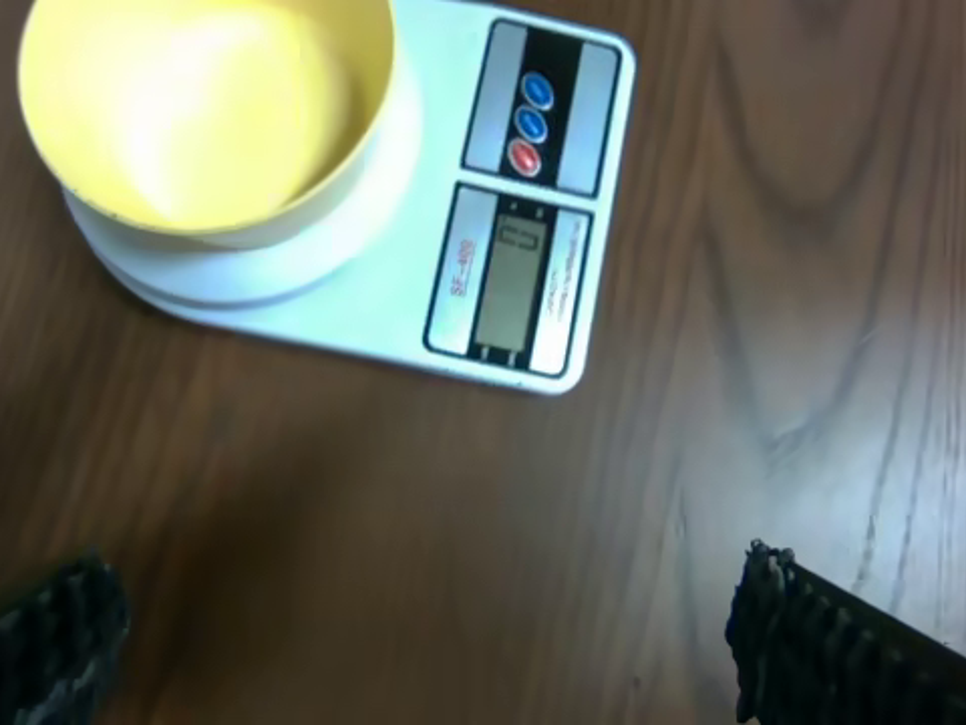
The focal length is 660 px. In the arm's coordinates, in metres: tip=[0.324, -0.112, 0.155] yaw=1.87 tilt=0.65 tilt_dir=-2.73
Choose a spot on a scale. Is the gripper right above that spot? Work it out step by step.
Scale: pixel (439, 278)
Where the gripper would land: (465, 529)
Error right in the picture ≈ -0.009 m
Error up in the picture ≈ 0.094 m
Picture right, in the arm's axes = (cos(yaw), sin(yaw)) = (cos(1.87), sin(1.87)) = (-0.295, 0.956)
Picture up, in the arm's axes = (-sin(yaw), cos(yaw)) = (-0.956, -0.295)
Move = error right · picture right + error up · picture up = -0.009 · (-0.295, 0.956) + 0.094 · (-0.956, -0.295) = (-0.087, -0.036) m
New position = tip + move = (0.324, -0.112) + (-0.087, -0.036) = (0.237, -0.148) m
Distance to move = √((-0.087)² + (-0.036)²) = 0.094 m
Lined up (within 0.02 m)? 0.094 ≥ 0.02, so no
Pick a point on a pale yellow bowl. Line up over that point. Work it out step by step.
Pale yellow bowl: pixel (202, 101)
Where the gripper would land: (465, 529)
Error right in the picture ≈ -0.096 m
Error up in the picture ≈ 0.156 m
Picture right, in the arm's axes = (cos(yaw), sin(yaw)) = (cos(1.87), sin(1.87)) = (-0.295, 0.956)
Picture up, in the arm's axes = (-sin(yaw), cos(yaw)) = (-0.956, -0.295)
Move = error right · picture right + error up · picture up = -0.096 · (-0.295, 0.956) + 0.156 · (-0.956, -0.295) = (-0.121, -0.138) m
New position = tip + move = (0.324, -0.112) + (-0.121, -0.138) = (0.203, -0.250) m
Distance to move = √((-0.121)² + (-0.138)²) = 0.184 m
Lined up before moving (within 0.02 m)? 0.184 ≥ 0.02, so no
